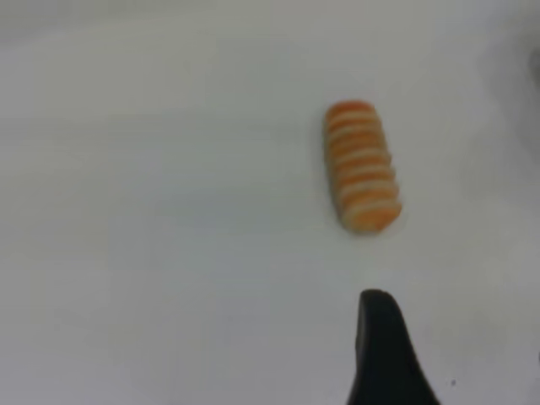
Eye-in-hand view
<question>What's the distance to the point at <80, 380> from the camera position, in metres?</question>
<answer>It's 0.458 m away.</answer>
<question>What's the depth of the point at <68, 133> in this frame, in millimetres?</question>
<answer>I'd say 563 mm.</answer>
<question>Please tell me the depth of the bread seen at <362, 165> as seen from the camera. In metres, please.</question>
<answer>Somewhere near 0.519 m.</answer>
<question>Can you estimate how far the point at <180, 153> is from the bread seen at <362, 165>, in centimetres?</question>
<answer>The distance is about 19.5 cm.</answer>
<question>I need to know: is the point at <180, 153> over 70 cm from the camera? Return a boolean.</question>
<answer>false</answer>
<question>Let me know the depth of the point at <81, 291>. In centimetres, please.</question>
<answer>49.1 cm.</answer>
